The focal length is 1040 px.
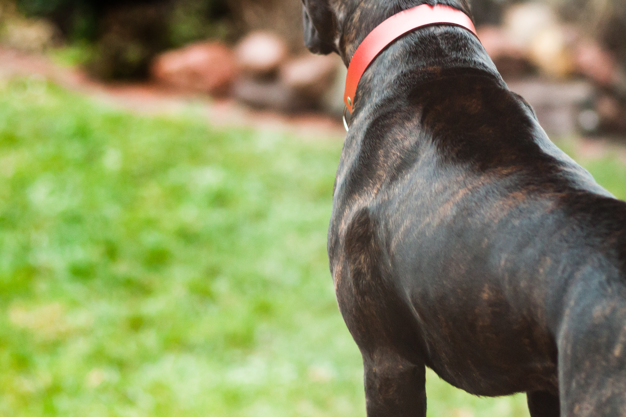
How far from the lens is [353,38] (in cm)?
209

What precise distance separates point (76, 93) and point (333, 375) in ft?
11.0

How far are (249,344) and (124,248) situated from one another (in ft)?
3.39

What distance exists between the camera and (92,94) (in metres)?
7.13

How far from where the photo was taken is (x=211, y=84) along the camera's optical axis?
7314 millimetres

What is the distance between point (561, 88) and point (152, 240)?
3.02 metres

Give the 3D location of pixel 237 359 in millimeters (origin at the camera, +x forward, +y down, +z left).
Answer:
(4716, 691, 346)

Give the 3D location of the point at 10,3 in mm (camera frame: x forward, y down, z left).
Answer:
(8260, -1635, 2414)

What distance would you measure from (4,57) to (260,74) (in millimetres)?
1900

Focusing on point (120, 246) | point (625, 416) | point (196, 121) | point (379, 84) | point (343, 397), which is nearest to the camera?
point (625, 416)

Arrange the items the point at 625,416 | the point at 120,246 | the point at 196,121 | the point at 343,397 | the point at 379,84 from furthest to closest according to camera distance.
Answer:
the point at 196,121 → the point at 120,246 → the point at 343,397 → the point at 379,84 → the point at 625,416

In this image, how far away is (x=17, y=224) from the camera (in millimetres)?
5567

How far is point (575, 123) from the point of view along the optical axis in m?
6.75

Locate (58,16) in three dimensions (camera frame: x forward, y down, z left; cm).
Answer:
(822, -153, 202)

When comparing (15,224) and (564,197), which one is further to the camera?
(15,224)

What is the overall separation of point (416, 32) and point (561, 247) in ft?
1.99

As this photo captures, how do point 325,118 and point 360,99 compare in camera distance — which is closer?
point 360,99

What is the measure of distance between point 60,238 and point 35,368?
3.48 ft

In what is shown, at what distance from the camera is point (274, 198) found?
5952 millimetres

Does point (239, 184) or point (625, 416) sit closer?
point (625, 416)

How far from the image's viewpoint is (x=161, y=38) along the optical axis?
7.76 metres

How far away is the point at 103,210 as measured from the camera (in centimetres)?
568

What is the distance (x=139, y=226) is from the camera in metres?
5.61
